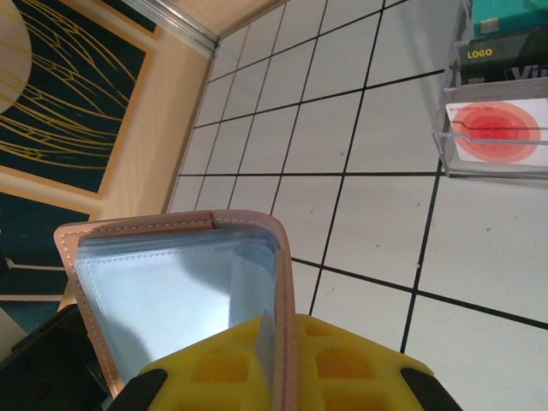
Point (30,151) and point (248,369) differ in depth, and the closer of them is point (248,369).
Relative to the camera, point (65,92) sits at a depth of 61 cm.
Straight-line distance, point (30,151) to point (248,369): 68 cm.
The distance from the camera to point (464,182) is 27 cm.
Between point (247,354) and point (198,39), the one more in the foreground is point (247,354).
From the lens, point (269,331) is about 8 cm away.
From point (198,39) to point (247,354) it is 80 cm.
